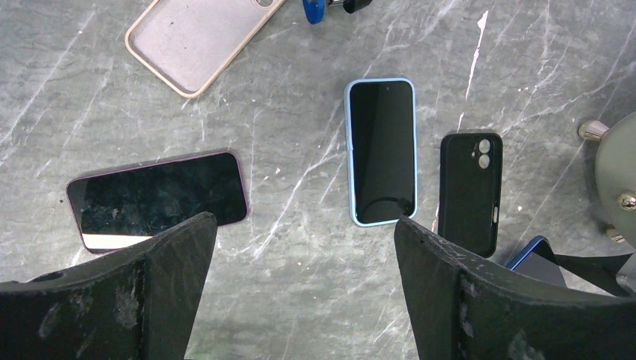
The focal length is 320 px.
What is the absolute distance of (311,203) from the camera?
13.37 inches

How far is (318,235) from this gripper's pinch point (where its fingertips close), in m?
0.201

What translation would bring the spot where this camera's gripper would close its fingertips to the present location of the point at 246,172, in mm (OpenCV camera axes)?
(-64, -26, 170)

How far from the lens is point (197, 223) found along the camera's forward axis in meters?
0.127

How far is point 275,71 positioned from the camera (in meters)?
0.312

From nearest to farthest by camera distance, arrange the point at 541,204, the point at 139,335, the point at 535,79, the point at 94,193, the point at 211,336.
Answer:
the point at 139,335 → the point at 94,193 → the point at 211,336 → the point at 535,79 → the point at 541,204

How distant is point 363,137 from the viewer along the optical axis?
0.331m

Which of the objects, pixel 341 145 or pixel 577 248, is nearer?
pixel 341 145

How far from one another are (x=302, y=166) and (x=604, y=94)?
1.330 feet

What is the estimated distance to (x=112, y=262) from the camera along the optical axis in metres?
0.087

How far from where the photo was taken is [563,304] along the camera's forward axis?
4.7 cm

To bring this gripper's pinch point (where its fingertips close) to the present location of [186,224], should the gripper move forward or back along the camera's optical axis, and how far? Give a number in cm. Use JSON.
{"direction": "back", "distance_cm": 2.8}

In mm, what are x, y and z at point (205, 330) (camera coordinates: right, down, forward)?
(-116, 153, 332)

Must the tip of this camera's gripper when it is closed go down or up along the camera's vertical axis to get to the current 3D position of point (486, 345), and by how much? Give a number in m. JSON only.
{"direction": "down", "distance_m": 0.017}

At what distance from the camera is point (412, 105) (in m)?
0.338

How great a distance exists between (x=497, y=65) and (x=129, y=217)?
421 millimetres

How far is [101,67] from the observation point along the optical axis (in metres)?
0.277

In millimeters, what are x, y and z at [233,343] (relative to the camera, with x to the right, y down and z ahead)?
(-89, 172, 342)

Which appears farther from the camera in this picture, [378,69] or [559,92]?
[559,92]

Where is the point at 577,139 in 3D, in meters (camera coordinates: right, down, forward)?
(0.335, -0.055, 0.412)

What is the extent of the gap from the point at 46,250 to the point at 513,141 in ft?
1.652

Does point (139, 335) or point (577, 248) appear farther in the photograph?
point (577, 248)

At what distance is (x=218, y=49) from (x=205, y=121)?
0.220 feet

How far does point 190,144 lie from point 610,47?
0.515 metres

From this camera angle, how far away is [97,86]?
27.8 centimetres

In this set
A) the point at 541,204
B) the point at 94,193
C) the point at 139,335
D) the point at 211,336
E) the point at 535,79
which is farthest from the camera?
the point at 541,204

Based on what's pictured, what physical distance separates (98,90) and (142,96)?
35mm
